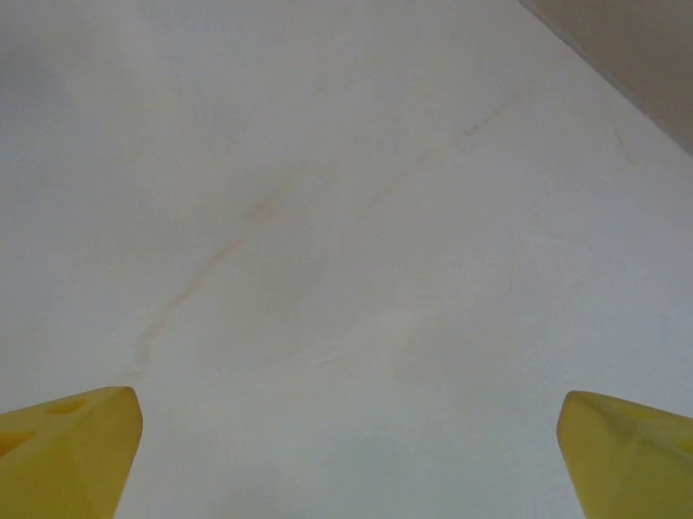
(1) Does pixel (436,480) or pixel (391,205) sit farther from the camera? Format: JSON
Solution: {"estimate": "pixel (391,205)"}
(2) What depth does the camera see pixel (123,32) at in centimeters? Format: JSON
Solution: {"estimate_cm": 26.4}
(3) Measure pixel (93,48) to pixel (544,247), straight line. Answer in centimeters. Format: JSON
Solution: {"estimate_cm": 28.2}
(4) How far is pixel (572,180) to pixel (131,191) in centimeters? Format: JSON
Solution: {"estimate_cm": 21.4}
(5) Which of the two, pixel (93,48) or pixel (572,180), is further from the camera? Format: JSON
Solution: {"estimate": "pixel (93,48)"}
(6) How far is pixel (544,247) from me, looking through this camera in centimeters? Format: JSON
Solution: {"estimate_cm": 18.7}
